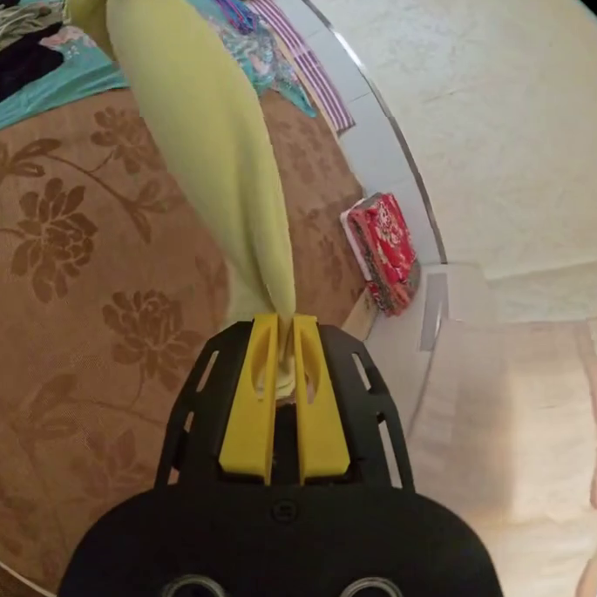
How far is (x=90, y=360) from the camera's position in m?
0.325

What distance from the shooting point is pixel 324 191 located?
1152mm

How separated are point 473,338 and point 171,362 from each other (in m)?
1.092

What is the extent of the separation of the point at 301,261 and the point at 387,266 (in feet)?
1.777

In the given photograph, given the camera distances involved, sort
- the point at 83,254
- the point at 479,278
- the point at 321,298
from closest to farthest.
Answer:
the point at 83,254, the point at 321,298, the point at 479,278

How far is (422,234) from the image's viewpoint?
1.593 m

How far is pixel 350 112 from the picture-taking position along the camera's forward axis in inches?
55.10

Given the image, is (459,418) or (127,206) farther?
(459,418)

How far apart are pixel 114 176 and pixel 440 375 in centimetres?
114.0

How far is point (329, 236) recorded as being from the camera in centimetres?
107.6

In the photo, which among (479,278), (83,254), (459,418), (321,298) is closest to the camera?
(83,254)

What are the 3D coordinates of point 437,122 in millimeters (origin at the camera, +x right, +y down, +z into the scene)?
(879, -1116, 1191)

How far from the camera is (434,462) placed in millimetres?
537

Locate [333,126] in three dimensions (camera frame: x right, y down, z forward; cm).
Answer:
(25.0, -116.9, 145.2)

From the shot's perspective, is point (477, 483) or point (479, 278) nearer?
point (477, 483)

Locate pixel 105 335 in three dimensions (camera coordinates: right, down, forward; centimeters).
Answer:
(-35.0, 6.1, 35.6)

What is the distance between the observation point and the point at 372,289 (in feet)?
4.241

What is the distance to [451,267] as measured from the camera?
1533mm

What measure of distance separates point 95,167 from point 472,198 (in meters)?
1.849

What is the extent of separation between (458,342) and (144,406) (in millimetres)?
1094

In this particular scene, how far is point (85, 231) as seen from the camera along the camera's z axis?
35.5 centimetres

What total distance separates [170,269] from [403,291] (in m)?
1.110

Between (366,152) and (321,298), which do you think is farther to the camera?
(366,152)
